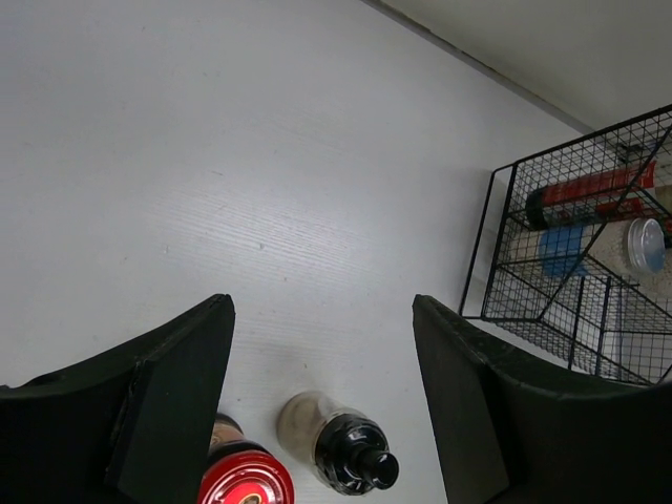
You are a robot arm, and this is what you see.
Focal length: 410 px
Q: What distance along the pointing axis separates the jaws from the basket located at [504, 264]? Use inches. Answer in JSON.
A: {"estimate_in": 9.3}
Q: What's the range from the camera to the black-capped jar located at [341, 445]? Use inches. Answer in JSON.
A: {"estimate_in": 12.2}
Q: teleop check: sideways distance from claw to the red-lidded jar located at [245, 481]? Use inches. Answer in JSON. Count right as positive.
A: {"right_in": -2.0}
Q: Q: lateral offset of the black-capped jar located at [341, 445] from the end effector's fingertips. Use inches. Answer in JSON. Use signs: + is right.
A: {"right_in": 0.3}
